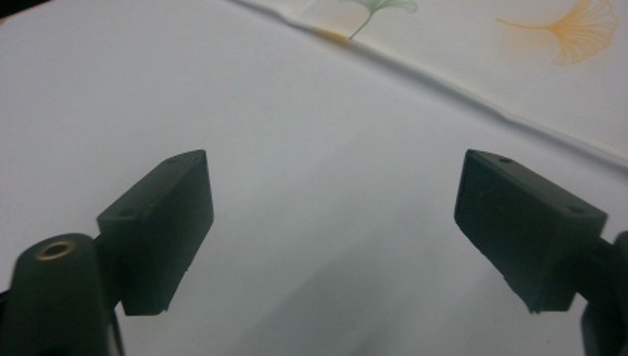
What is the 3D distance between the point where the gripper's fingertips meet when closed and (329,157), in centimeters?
6.1

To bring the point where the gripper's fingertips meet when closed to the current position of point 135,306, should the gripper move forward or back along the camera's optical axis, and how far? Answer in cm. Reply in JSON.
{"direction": "back", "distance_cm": 3.4}

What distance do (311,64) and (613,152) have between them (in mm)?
170

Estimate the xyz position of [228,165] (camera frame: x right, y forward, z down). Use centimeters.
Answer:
(-4.6, 17.2, -0.7)

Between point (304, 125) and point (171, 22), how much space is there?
175 mm

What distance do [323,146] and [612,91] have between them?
0.158m

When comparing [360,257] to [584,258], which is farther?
[360,257]

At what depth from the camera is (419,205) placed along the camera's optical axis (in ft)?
0.482

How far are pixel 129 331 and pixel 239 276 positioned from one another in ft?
0.152

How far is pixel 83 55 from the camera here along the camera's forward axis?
0.254 metres

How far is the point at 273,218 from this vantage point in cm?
15.0

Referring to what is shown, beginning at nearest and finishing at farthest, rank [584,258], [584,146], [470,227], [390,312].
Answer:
[584,258] → [470,227] → [390,312] → [584,146]

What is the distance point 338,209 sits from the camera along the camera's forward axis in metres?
0.150

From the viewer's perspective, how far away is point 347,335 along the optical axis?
117mm

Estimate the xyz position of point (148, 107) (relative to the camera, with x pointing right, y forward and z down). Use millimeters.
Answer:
(-107, 207, -46)

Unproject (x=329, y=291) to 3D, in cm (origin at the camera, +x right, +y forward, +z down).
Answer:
(0.6, 12.8, 4.5)

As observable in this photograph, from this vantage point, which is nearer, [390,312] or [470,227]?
[470,227]

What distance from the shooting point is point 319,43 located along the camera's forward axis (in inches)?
8.90

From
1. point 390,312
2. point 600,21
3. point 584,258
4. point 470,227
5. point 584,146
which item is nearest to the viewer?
point 584,258

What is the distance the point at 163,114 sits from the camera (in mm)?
201

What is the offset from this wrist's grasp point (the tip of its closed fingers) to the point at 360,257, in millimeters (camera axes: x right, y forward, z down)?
(15, 27, 38)

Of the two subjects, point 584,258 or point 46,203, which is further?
point 46,203

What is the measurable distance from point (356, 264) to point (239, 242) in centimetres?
5.3

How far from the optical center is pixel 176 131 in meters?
0.191

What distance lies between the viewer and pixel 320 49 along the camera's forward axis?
0.223 metres

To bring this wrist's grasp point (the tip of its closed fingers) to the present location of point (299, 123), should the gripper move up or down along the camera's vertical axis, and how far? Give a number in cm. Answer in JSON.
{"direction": "up", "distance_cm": 2.7}
